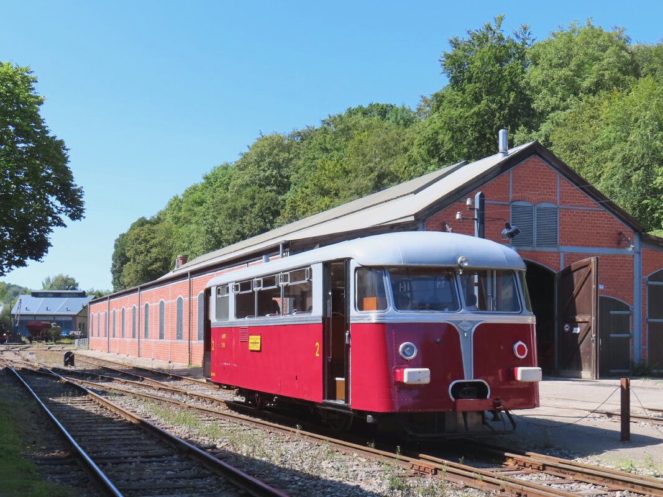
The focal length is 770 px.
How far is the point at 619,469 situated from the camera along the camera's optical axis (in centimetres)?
937

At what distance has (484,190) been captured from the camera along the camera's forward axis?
25362mm

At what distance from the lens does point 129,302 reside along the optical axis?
47830mm

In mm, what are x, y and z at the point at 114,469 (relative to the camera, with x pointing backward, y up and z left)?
(-9467, -2717, 2675)

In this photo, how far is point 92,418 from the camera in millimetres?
14874

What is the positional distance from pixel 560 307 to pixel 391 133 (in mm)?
46059

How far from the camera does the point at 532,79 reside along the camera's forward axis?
187ft

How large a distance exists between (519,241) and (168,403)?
43.9 feet

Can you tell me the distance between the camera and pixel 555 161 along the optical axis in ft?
85.9

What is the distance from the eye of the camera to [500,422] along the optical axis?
44.1ft

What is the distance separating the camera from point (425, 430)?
402 inches

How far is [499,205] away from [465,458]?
1639 cm

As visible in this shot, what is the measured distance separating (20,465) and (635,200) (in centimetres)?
3665

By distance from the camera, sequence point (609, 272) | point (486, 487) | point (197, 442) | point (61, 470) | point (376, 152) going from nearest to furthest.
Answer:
point (486, 487) < point (61, 470) < point (197, 442) < point (609, 272) < point (376, 152)

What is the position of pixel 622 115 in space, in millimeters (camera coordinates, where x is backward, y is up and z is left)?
(-42715, 7345, -16136)

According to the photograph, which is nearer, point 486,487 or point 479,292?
point 486,487

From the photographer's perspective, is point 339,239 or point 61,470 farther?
point 339,239

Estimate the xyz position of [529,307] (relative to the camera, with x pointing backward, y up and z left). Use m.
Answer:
(-10.96, -0.84, -2.81)

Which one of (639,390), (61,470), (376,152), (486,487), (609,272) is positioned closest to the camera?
(486,487)

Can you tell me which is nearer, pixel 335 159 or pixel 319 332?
pixel 319 332

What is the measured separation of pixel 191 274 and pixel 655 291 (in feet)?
61.9

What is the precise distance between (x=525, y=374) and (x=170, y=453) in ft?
16.2

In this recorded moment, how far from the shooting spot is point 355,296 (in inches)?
412
